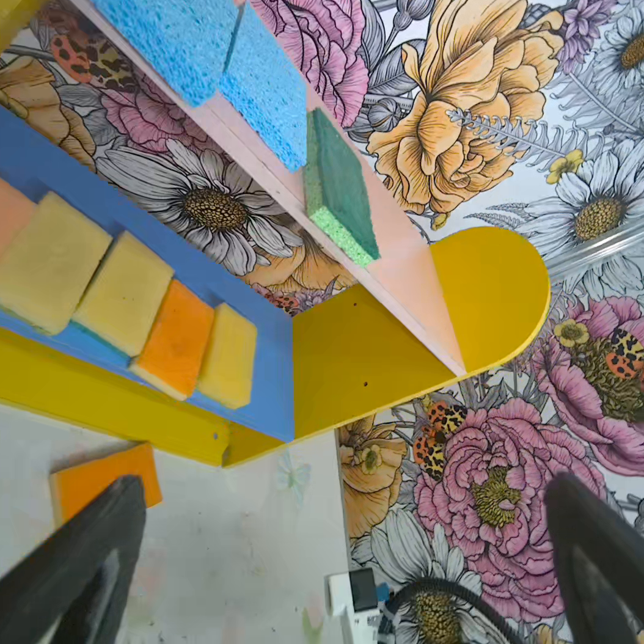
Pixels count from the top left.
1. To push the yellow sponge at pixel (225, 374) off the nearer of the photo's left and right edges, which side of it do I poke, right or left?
right
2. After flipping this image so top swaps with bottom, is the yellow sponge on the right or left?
left
